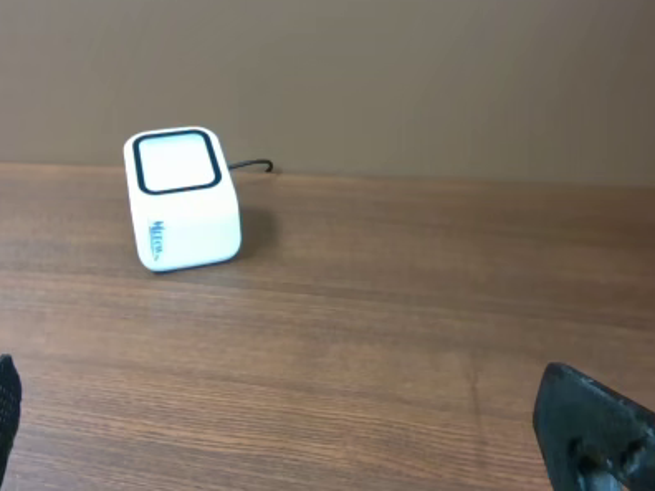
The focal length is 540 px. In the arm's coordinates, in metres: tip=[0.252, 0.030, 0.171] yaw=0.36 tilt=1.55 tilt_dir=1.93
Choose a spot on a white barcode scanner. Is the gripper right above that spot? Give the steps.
White barcode scanner: pixel (181, 187)
Where the gripper would land: below the image
Offset right in the image ≈ -0.085 m
Offset up in the image ≈ 0.346 m
Image right, in the arm's axes = (cos(yaw), sin(yaw)) = (cos(0.36), sin(0.36)) = (0.936, 0.352)
Image up, in the arm's axes = (-sin(yaw), cos(yaw)) = (-0.352, 0.936)
Move = offset right × image right + offset up × image up = -0.085 × (0.936, 0.352) + 0.346 × (-0.352, 0.936) = (-0.201, 0.294) m
Target = tip + move = (0.252, 0.030) + (-0.201, 0.294) = (0.051, 0.324) m
Distance to move = √((-0.201)² + 0.294²) = 0.356 m
Lined up (within 0.02 m)? 0.356 ≥ 0.02, so no
